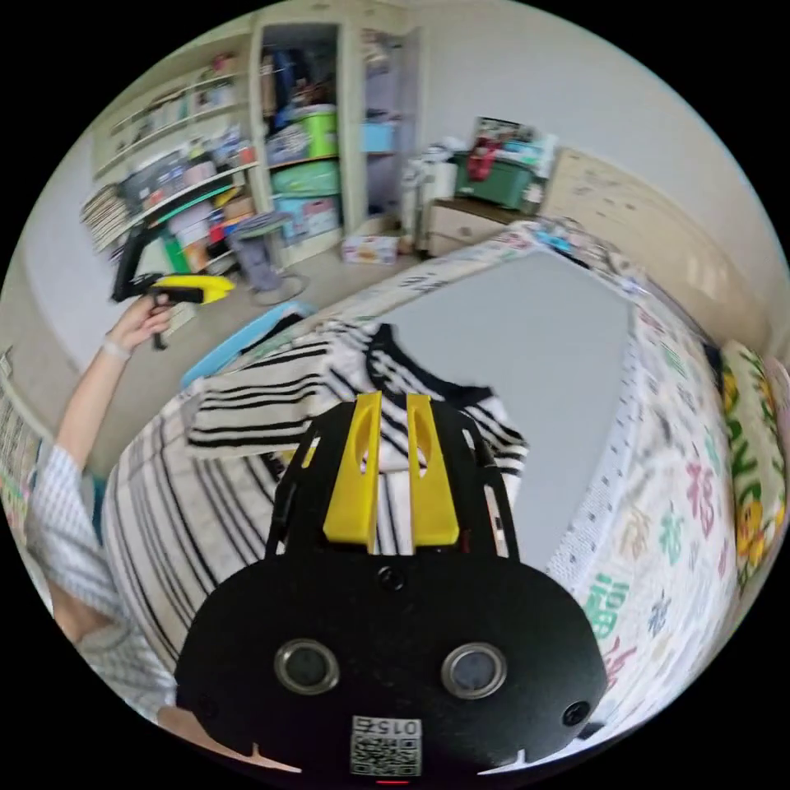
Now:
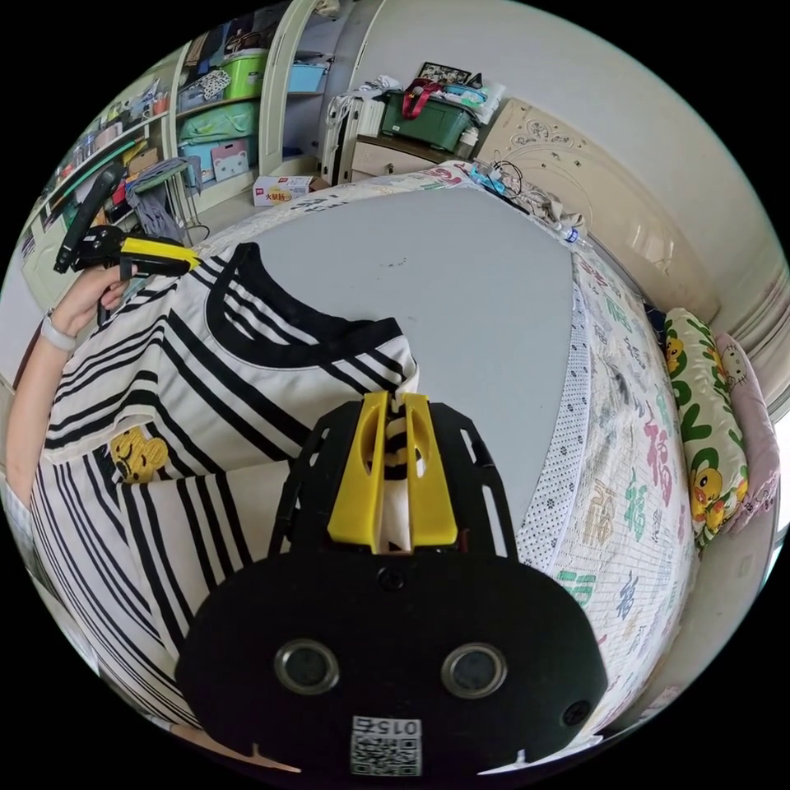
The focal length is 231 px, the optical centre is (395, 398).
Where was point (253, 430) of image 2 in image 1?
[408, 450]
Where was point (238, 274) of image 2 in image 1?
[384, 346]
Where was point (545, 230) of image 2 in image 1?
[606, 284]
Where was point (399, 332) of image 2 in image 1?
[492, 395]
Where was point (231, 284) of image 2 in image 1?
[378, 353]
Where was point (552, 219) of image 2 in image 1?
[612, 271]
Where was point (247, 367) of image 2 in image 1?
[402, 412]
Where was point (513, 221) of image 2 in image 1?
[578, 280]
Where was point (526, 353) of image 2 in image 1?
[580, 408]
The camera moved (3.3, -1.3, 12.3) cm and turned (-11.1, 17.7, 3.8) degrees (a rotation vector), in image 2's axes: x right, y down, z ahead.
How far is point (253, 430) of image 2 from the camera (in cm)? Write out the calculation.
Same point in image 1: (408, 450)
Lens distortion: too large to triangulate
Depth ≈ 14.2 cm
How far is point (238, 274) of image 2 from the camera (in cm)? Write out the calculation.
Same point in image 1: (384, 346)
Lens distortion: too large to triangulate
Depth ≈ 19.3 cm
